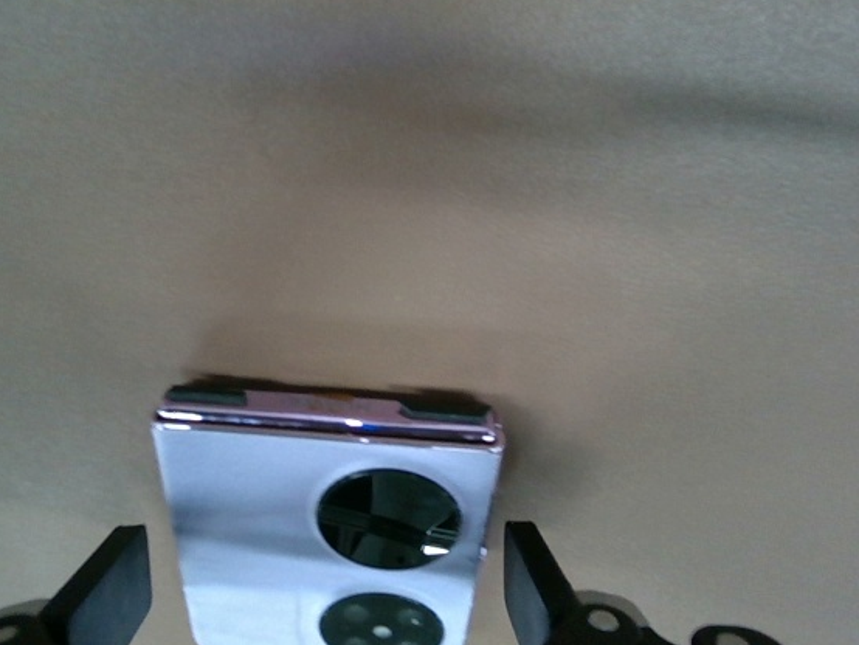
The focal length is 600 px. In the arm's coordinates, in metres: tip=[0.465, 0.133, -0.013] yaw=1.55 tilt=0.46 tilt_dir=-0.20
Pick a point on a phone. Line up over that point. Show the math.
Phone: at (270, 517)
Going straight down, the gripper lands at: (329, 534)
Offset right in the image ~ -0.010 m
Offset up in the image ~ 0.027 m
Image right, in the arm's axes = (cos(yaw), sin(yaw)) = (cos(1.55), sin(1.55)) = (0.021, 1.000)
Image up, in the arm's axes = (-sin(yaw), cos(yaw)) = (-1.000, 0.021)
Move = offset right * image right + offset up * image up = -0.010 * (0.021, 1.000) + 0.027 * (-1.000, 0.021) = (-0.027, -0.009) m
Goal = tip + move = (0.465, 0.133) + (-0.027, -0.009) = (0.438, 0.124) m
Distance to move = sqrt((-0.027)**2 + (-0.009)**2) = 0.028 m
Lined up before moving (within 0.02 m)? 0.028 >= 0.02, so no
